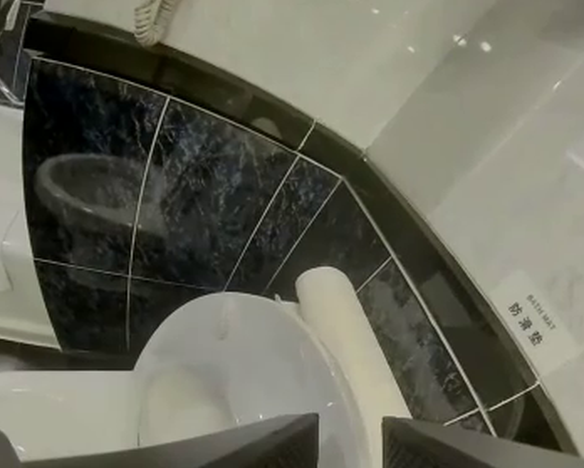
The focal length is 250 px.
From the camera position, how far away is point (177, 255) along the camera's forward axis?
56.2 centimetres

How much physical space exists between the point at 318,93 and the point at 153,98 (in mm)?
250

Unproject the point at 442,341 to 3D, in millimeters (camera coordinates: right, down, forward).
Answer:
(170, 120, 236)

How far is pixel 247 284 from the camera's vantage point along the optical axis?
0.67 metres

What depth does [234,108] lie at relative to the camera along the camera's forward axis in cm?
39.9

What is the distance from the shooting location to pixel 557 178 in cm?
17.5

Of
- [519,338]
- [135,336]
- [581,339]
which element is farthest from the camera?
[135,336]

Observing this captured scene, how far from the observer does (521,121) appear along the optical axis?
0.23m

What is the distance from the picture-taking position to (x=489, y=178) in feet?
0.81

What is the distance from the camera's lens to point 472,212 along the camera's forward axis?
0.26 meters

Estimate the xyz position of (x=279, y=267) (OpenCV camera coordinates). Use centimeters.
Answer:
(-3.4, 8.5, 65.4)

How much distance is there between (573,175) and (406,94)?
323mm

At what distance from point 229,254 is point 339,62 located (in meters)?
0.44

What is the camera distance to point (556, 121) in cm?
18.6

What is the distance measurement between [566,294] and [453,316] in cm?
12.3

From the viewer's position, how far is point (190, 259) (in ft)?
1.89

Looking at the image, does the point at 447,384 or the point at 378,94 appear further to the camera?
the point at 378,94

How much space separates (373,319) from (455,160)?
0.838 feet

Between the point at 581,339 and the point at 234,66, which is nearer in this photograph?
the point at 581,339

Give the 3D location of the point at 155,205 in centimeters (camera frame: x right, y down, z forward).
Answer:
(-25.8, -6.0, 47.6)

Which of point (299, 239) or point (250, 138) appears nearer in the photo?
point (250, 138)

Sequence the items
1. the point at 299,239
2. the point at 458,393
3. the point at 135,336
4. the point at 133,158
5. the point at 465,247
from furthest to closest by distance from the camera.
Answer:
the point at 135,336
the point at 299,239
the point at 133,158
the point at 465,247
the point at 458,393

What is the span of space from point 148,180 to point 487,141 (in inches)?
20.69
